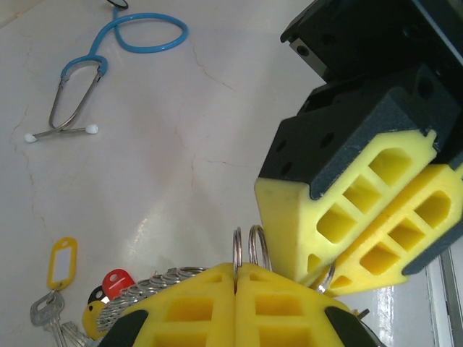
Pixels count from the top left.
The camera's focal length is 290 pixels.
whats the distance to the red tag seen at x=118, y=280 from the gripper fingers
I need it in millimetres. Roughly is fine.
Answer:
172mm
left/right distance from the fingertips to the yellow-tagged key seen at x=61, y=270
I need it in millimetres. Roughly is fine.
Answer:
Left 149mm
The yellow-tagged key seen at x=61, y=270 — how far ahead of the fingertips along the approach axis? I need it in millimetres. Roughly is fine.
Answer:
112mm
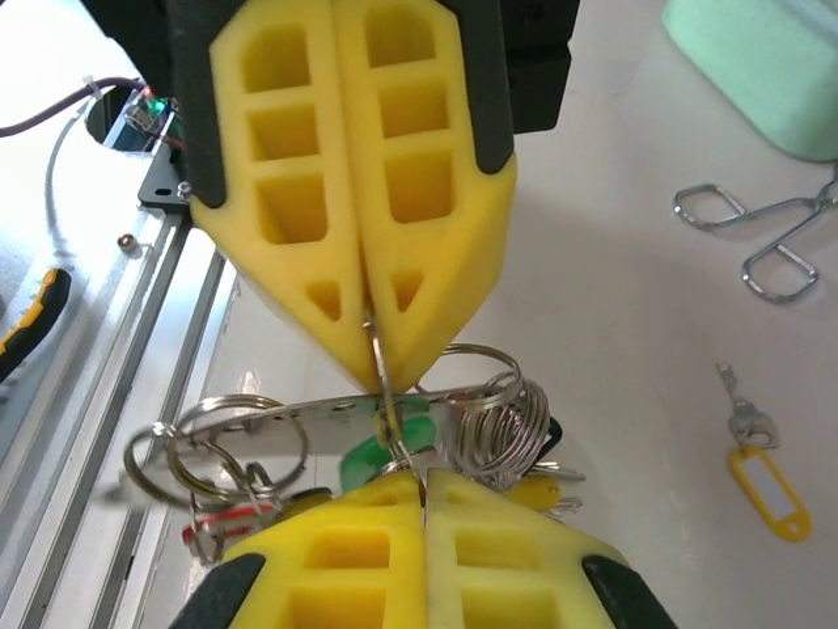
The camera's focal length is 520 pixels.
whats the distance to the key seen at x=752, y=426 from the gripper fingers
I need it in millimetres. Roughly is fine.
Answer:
263mm
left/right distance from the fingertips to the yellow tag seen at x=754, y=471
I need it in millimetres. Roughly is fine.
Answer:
Right 174mm
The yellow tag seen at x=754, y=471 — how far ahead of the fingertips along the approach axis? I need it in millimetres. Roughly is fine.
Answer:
134mm
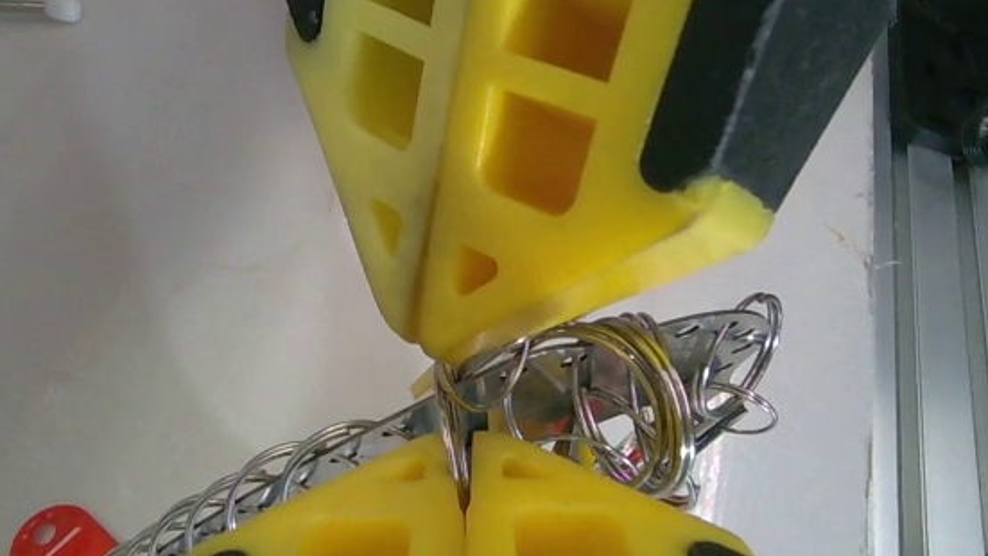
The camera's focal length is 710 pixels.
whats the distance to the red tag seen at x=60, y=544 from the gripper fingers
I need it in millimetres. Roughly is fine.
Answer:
169mm
